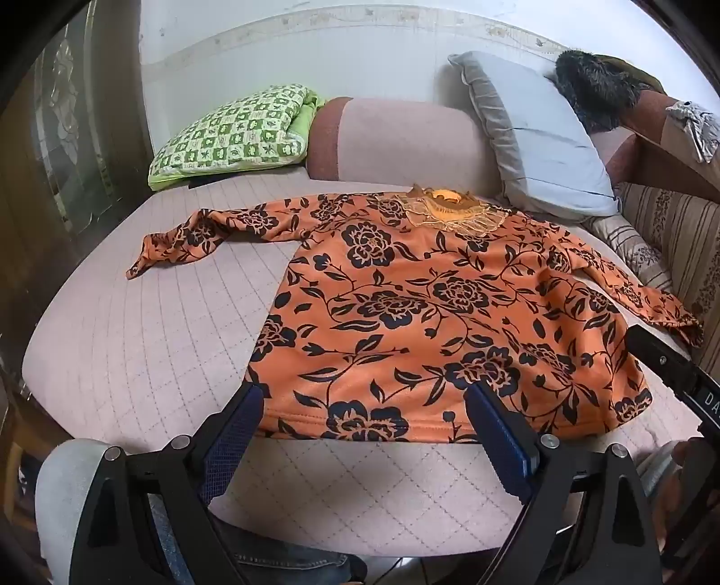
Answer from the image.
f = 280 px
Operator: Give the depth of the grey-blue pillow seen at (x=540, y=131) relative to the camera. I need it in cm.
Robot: 46.0
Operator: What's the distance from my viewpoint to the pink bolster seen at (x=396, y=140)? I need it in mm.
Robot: 602
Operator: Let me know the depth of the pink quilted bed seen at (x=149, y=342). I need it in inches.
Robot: 10.5
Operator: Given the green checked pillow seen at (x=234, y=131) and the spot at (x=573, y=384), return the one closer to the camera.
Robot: spot at (x=573, y=384)
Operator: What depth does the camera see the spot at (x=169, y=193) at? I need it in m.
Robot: 0.607
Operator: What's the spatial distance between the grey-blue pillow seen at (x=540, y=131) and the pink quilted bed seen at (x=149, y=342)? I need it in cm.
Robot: 85.3
